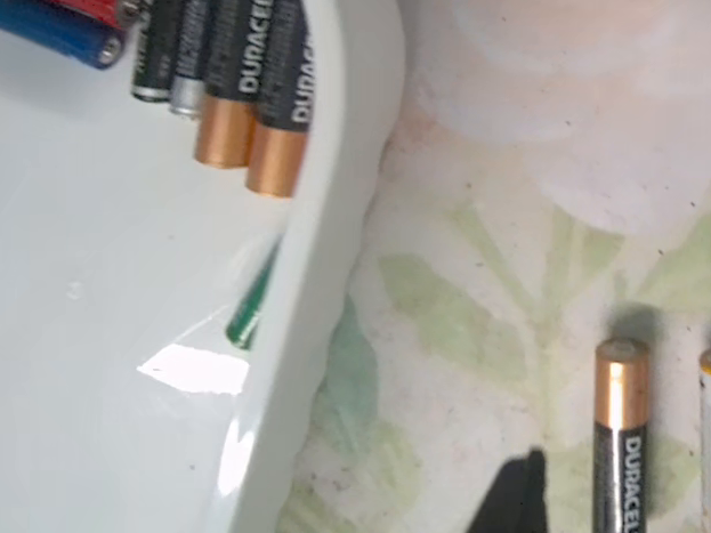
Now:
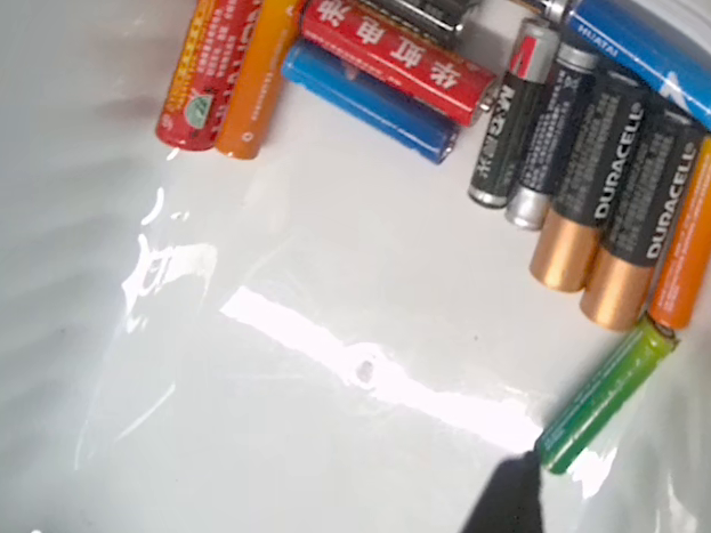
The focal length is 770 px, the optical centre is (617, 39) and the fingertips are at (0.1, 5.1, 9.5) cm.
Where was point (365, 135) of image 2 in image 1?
[31, 52]
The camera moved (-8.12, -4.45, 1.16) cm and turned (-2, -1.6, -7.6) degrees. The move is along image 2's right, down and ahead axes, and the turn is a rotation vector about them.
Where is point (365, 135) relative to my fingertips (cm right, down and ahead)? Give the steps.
Same point in image 1: (31, 52)
Lens distortion: small
With the camera's turn undone = (31, 52) rotated by (2, 1.6, 7.6) degrees = (68, -50)
Shift in x = 68 - 365 = -297 px
Pixels from centre = 68 - 617 = -549 px
Depth = (focal length · move right - pixels from centre · move ahead) / shift = (770 · (-8.12) - (-549) · 1.16) / (-297) = (-6252.4 - (-636.84)) / (-297) = -5615.56 / (-297) = 18.9 cm
Right of the camera ≈ -6.2 cm
Down from the camera ≈ 2.2 cm
Offset = (right, down, depth) - fingertips = (-6.2, 2.2, 18.9) - (0.1, 5.1, 9.5) = (-6.3, -2.9, 9.4) cm
If I closed now, would that point be between the fingertips? no
